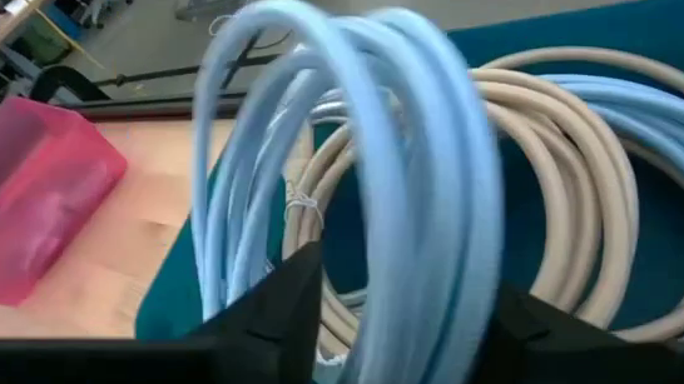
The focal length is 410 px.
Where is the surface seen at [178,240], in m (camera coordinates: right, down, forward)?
(-0.086, 0.026, 0.211)

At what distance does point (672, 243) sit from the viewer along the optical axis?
0.574ft

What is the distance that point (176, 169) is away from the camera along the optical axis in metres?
0.375

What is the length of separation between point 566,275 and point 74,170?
0.403 m

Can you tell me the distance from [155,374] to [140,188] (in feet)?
1.280

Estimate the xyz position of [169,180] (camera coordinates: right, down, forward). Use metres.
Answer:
(-0.159, -0.010, 0.369)

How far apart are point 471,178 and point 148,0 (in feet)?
14.658

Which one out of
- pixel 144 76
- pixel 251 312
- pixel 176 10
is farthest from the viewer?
pixel 176 10

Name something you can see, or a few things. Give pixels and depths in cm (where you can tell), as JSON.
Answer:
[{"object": "beige coil", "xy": [578, 146], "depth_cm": 15.0}, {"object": "pale blue cable coil", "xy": [427, 146]}, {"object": "bin", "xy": [628, 34], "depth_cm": 17.3}]

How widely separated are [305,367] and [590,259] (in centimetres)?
10.6

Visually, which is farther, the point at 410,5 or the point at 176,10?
the point at 176,10

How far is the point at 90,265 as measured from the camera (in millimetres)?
349

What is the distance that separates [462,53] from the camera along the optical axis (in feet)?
0.673

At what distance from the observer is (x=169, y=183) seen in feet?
1.203

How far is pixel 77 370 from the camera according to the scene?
0.035 meters

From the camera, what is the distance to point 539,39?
18.8cm

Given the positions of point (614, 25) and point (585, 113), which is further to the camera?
point (614, 25)

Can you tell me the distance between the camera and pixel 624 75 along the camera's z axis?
17.7 centimetres
